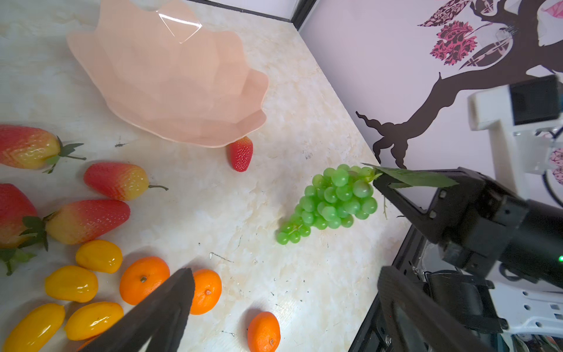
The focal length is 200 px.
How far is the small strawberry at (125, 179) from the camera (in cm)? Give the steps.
True size ≈ 3.8 cm
Opposite edges: (123, 200), (128, 164)
Apparent size = √((128 - 123)² + (200 - 164)²) = 36 px
Depth = focal length × true size / apparent size = 200 × 3.8 / 36 = 21.1 cm
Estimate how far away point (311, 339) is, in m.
0.288
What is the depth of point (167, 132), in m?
0.254
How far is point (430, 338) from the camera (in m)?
0.062
